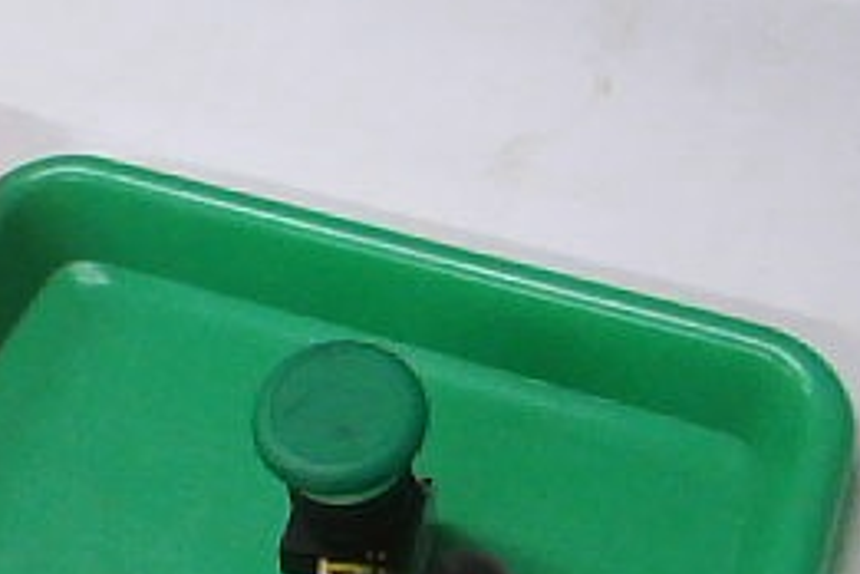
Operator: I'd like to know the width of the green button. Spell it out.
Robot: Thirty-six millimetres.
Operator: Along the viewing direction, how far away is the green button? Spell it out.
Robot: Three hundred forty-five millimetres.
